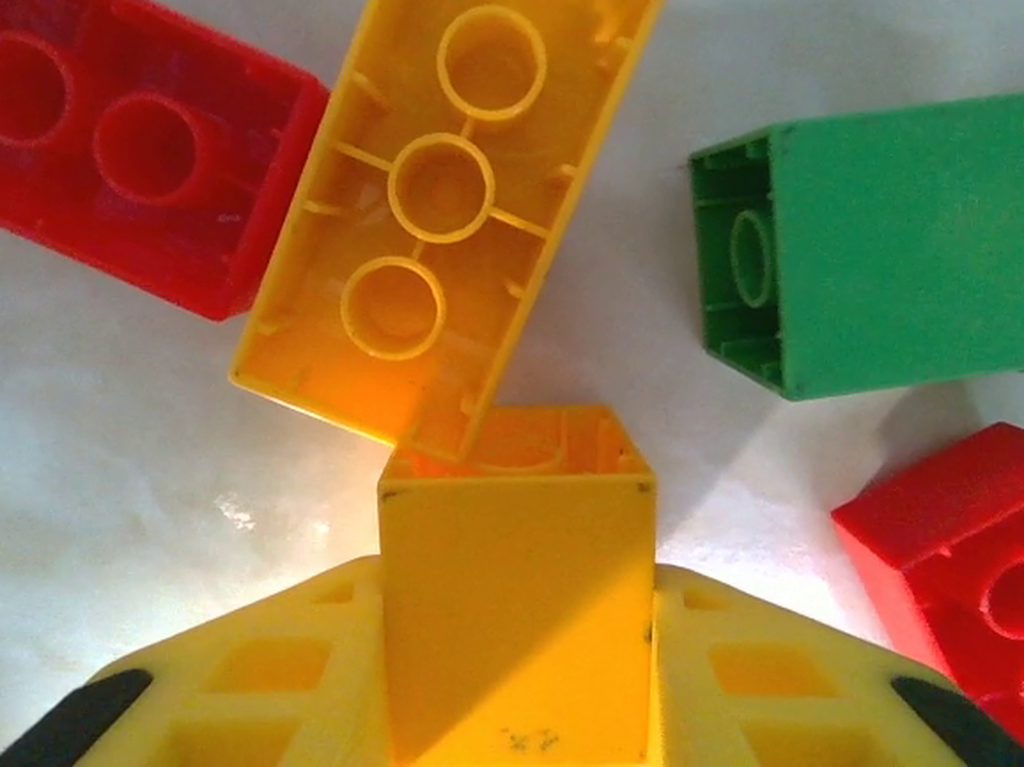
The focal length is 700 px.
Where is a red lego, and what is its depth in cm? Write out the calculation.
Position in the image: (131, 139)
Endpoints: (44, 246), (151, 2)
Apparent size = sqrt((151 - 44)^2 + (246 - 2)^2) = 266 px
True size: about 3.1 cm
Depth = focal length * true size / apparent size = 700 * 3.1 / 266 = 8.2 cm
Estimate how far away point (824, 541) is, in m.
0.117
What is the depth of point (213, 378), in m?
0.108
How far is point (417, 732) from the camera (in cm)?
7.1
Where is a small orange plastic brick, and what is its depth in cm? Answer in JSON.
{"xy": [502, 36], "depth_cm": 8.3}
